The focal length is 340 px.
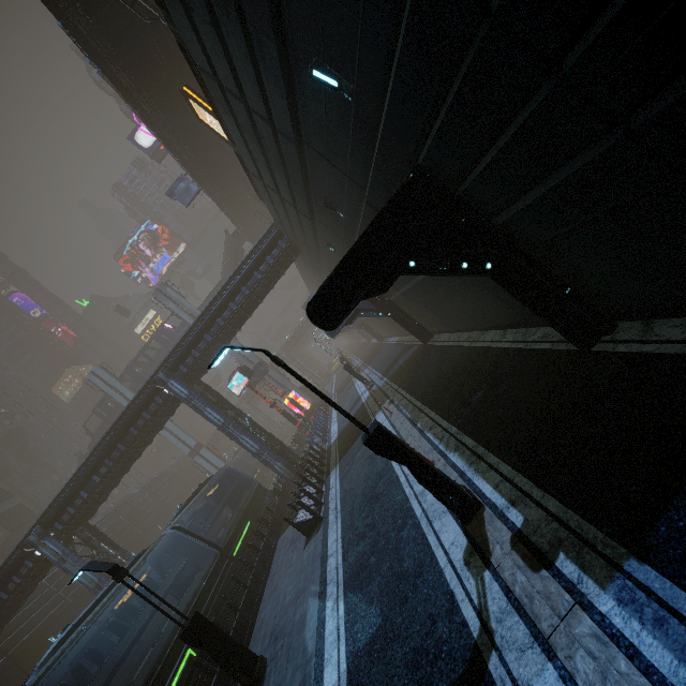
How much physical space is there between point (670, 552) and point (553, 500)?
1.66 meters

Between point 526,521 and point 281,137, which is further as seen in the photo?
point 281,137

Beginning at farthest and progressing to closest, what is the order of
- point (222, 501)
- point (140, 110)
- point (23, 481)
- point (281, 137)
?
point (23, 481), point (140, 110), point (222, 501), point (281, 137)

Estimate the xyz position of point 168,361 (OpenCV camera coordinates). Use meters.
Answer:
(-11.91, 1.28, 23.45)

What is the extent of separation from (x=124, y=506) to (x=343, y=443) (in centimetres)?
4478

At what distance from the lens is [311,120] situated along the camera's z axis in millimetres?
8328

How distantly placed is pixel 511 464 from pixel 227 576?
14.9m

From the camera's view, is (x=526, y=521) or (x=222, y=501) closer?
(x=526, y=521)

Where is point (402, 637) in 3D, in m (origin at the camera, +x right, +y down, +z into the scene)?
(1.03, 5.11, 5.95)

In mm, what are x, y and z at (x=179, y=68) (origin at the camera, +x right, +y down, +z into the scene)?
(-10745, -18073, 22547)

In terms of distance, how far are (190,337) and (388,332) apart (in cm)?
1767

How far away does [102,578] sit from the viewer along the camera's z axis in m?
23.0

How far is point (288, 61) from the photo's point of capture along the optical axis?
22.5ft

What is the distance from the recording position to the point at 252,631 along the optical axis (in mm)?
12133

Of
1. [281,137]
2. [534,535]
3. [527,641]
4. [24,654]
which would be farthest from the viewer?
[24,654]

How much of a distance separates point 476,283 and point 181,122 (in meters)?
26.8

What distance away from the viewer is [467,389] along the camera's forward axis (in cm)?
1044

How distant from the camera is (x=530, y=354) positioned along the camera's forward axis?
8.70m

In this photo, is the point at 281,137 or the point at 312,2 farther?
the point at 281,137

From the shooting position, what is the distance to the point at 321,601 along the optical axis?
9336 mm

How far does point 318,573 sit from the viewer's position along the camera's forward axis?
1068 centimetres

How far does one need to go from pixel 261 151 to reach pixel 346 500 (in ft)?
43.0

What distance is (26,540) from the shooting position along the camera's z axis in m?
23.0
